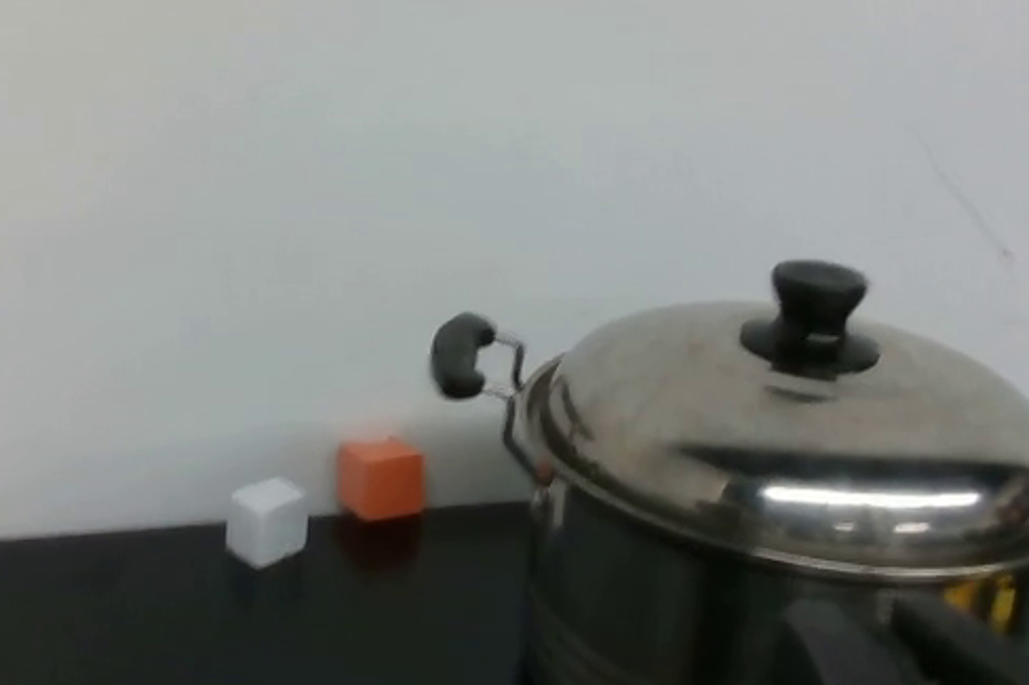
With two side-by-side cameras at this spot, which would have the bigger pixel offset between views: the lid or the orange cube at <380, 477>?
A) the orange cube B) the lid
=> B
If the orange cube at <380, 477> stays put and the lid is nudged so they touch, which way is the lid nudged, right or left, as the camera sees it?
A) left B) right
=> A
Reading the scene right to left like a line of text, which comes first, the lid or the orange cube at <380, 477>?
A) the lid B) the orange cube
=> A
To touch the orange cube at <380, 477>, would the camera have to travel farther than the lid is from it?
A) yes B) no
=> A
